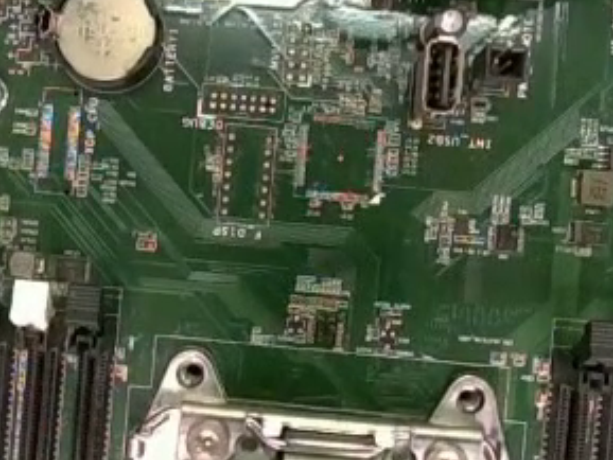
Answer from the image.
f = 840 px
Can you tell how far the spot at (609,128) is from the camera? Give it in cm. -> 17.3 cm
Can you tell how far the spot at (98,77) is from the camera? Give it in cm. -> 16.3 cm
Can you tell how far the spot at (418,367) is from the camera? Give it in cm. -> 17.0 cm
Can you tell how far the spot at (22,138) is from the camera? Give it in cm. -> 16.8 cm
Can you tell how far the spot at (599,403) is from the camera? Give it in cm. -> 16.6 cm
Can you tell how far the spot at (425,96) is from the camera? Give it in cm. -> 16.1 cm
